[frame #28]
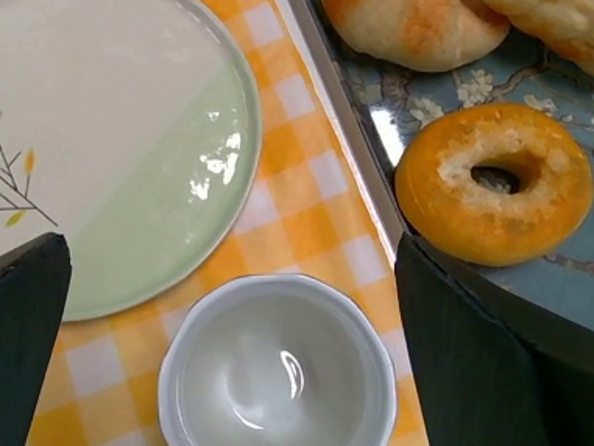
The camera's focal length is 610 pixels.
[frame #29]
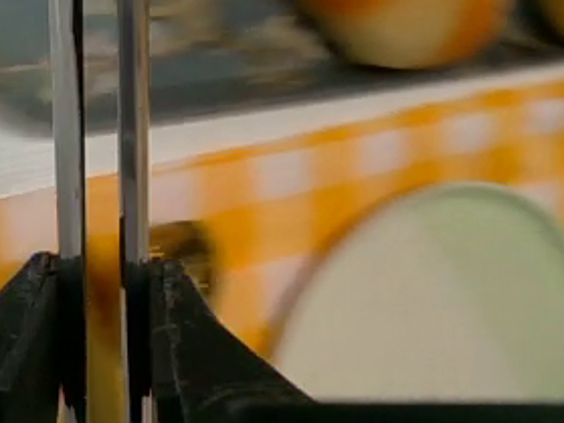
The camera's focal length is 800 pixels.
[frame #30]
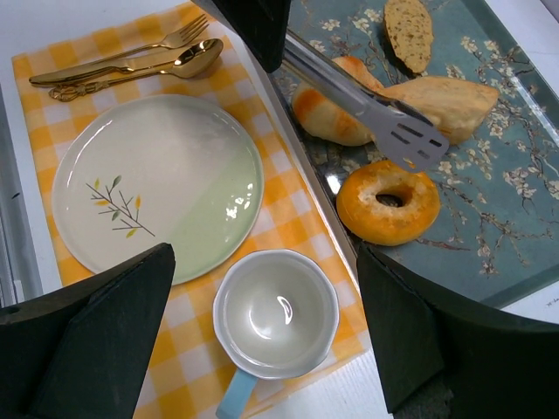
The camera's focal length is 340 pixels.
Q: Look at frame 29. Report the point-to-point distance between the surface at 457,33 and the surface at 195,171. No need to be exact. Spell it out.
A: Eleven centimetres.
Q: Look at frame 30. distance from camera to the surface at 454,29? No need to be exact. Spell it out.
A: Forty-four centimetres.
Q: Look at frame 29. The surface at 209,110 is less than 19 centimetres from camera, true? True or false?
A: False.
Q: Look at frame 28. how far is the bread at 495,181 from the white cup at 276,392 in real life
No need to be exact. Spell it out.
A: Seventeen centimetres.
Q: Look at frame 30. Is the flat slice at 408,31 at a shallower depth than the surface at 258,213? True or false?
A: False.
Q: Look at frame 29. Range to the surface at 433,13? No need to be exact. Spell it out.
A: Thirty centimetres.
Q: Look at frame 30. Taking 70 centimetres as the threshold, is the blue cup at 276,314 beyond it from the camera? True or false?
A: False.
